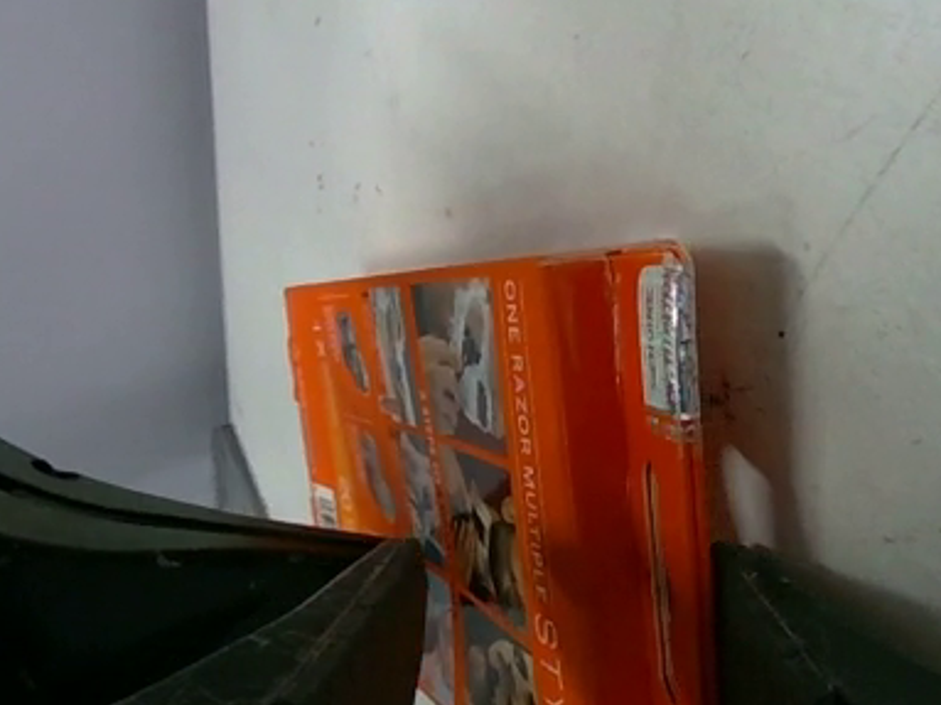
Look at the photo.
How far does the hand have to reach forward to get level with the orange pack?
About 1.9 cm
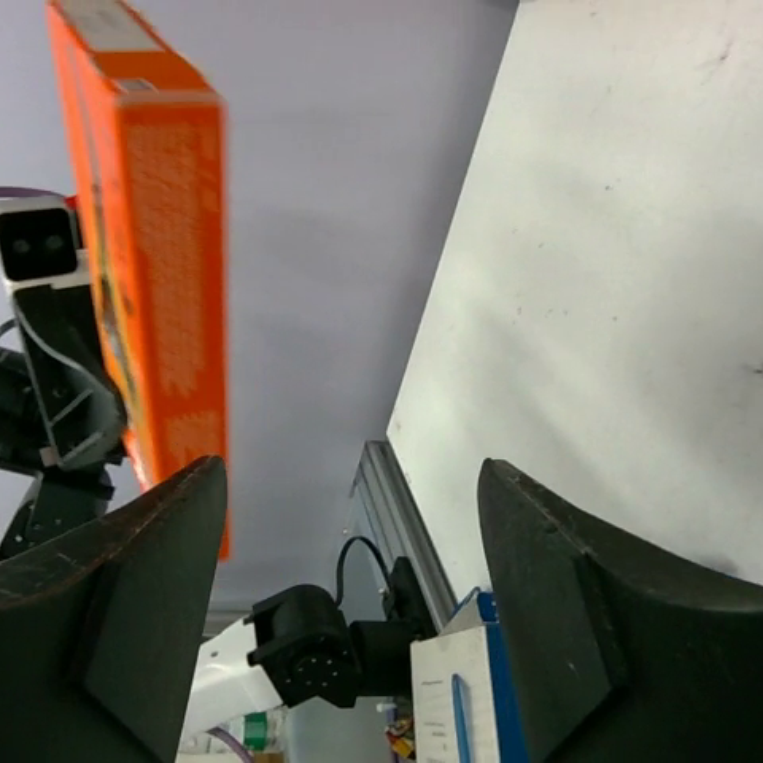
How far does the hand have to reach forward to get level with the orange pack?
About 4.4 cm
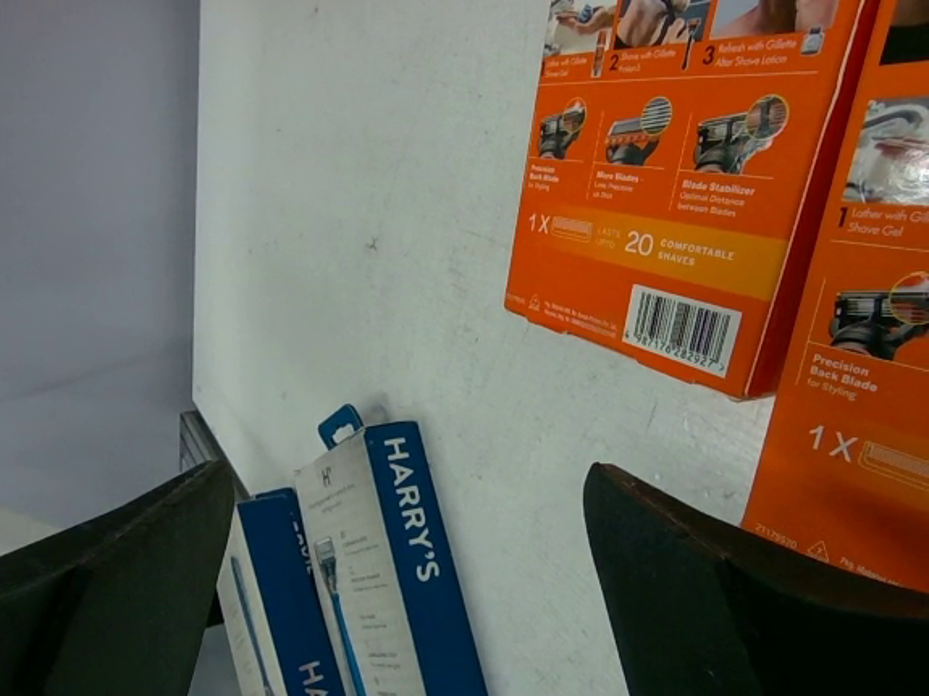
How far does the hand have to reach forward to get level with the orange pack located at <690, 115>?
About 8.1 cm
